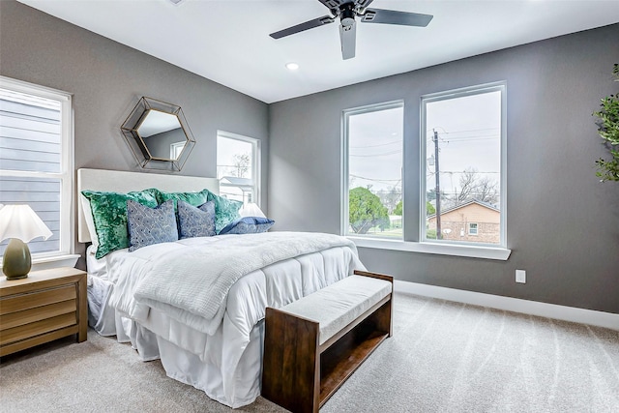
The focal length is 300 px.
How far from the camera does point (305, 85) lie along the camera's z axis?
4.22 meters

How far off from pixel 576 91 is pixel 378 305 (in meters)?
2.77

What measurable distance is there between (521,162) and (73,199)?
4.36m

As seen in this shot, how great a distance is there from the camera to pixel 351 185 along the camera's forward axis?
4.32 m

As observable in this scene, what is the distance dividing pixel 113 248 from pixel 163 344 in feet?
3.28

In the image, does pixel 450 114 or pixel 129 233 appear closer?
pixel 129 233

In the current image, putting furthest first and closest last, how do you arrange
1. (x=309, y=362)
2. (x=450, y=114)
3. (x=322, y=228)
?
(x=322, y=228), (x=450, y=114), (x=309, y=362)

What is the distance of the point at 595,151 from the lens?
9.13 ft

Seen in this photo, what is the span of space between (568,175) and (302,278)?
276 centimetres

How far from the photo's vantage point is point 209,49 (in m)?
3.21

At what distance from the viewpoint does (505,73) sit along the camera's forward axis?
124 inches

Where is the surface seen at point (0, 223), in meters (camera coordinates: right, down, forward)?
(-2.12, 0.12, 2.06)

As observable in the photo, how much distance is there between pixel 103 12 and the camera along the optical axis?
257 centimetres

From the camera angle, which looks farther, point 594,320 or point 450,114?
point 450,114

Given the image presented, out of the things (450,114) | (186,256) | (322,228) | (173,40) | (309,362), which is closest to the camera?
(309,362)

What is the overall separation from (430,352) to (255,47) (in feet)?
10.7

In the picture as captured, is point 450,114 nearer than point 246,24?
No

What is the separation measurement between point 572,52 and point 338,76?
2379 millimetres

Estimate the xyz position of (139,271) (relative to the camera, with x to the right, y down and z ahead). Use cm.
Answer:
(-120, 46, 212)

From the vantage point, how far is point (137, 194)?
9.20 ft

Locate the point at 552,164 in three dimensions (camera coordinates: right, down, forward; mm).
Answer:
(2382, -407, 2947)

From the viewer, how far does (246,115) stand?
4598 mm

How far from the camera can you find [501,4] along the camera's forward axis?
8.00 feet
